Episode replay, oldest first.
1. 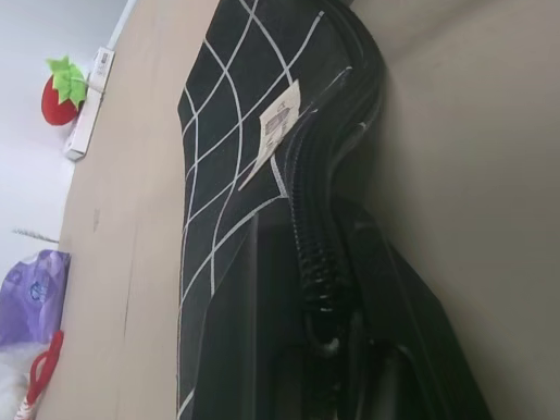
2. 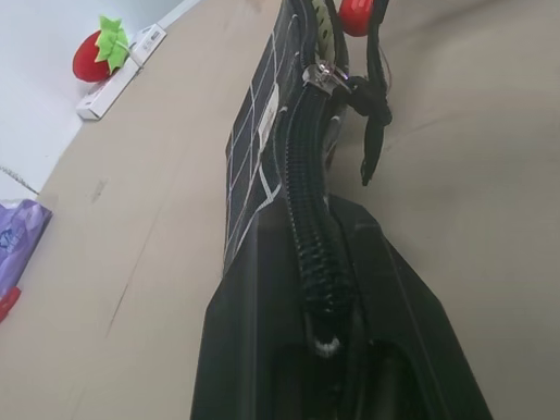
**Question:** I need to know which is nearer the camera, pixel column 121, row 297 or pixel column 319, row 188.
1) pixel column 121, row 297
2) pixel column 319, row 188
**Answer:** 2

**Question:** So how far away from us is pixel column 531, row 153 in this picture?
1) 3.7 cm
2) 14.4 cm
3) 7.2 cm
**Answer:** 2

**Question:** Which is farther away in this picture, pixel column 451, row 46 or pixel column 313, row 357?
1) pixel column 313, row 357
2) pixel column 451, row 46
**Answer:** 2

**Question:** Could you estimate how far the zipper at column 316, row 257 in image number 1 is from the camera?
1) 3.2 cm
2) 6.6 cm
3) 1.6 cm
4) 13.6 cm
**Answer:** 2

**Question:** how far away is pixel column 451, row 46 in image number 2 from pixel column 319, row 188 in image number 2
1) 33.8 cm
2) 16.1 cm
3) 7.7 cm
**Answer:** 2

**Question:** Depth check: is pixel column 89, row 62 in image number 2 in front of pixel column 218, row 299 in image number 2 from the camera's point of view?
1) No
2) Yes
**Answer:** 1

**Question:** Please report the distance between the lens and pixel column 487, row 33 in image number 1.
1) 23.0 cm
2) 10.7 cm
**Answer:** 2

